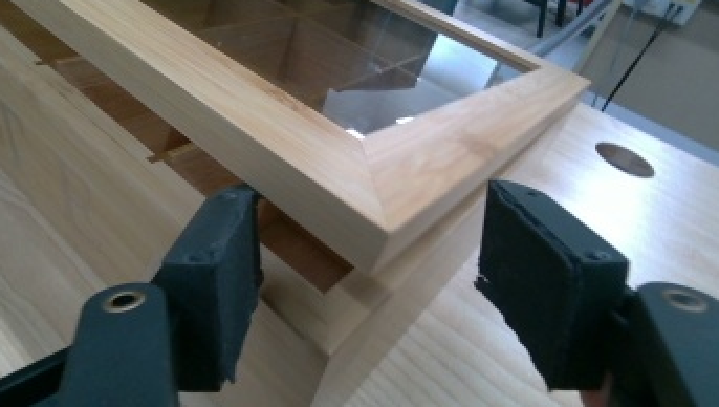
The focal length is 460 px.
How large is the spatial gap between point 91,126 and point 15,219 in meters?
0.092

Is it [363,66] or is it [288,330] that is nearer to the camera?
[288,330]

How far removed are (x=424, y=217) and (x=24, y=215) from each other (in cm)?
19.7

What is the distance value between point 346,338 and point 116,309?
5.9 centimetres

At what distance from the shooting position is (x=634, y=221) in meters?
0.324

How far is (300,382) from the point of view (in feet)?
0.354

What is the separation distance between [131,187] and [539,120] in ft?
0.430

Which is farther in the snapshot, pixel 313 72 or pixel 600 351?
pixel 313 72

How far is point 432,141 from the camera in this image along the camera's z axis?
102 mm

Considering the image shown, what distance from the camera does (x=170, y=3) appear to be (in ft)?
0.800

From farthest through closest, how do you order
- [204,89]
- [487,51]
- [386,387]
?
[487,51], [386,387], [204,89]

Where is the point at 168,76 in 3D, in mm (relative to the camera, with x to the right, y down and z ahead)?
(-39, -26, 90)

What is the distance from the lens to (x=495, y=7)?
334.8cm

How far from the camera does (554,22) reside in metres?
3.551

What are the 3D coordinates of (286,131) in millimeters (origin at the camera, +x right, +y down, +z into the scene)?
(-14, -14, 86)

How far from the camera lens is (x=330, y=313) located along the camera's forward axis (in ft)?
0.359

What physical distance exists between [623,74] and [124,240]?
1630mm

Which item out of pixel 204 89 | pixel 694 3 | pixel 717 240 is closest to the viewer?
pixel 204 89

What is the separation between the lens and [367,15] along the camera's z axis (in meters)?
0.291

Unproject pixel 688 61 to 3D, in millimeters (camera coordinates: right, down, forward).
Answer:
(942, -407, 1338)

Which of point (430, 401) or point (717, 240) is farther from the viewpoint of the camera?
point (717, 240)

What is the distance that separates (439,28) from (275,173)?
0.226 m

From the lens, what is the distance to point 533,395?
7.84 inches
